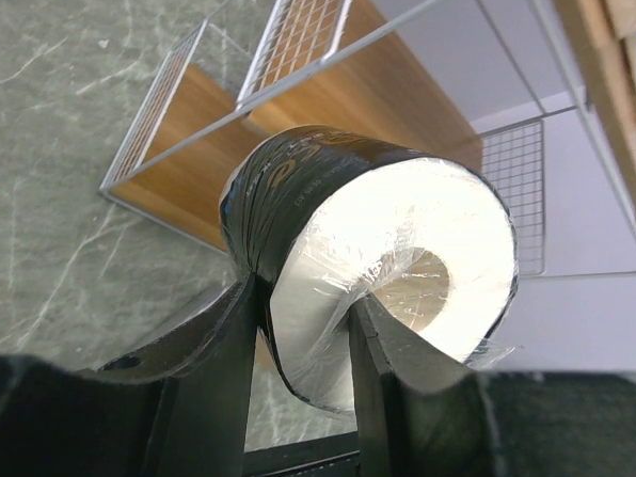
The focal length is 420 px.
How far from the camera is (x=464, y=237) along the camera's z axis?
0.148 metres

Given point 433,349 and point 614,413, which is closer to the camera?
point 614,413

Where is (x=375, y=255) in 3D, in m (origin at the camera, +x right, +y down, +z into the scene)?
(0.018, 0.005, 0.133)

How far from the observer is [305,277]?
12.6cm

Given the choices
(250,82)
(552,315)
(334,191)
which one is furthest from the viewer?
(552,315)

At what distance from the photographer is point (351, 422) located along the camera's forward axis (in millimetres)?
644

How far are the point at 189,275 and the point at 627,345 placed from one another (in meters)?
0.762

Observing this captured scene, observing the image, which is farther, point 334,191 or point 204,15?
point 204,15

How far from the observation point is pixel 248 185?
173 millimetres

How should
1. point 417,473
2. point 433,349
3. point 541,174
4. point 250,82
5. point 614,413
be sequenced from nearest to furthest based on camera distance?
point 614,413
point 417,473
point 433,349
point 250,82
point 541,174

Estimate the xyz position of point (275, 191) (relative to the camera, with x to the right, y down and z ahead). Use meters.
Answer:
(-0.015, -0.016, 0.145)

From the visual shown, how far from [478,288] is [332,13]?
18.0 centimetres

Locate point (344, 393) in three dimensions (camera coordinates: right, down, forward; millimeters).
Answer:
(9, 55, 148)

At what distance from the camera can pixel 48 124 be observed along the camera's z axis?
394 millimetres

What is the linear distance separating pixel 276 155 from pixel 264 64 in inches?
4.97

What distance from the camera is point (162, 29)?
49.1 cm

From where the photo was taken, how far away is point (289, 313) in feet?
0.424

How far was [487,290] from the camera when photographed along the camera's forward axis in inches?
6.31

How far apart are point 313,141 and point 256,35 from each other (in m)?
0.513

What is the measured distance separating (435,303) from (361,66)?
9.67 inches

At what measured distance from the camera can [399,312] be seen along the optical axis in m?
0.155

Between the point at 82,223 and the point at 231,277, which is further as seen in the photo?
the point at 231,277

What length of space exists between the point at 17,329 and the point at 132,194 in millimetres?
158
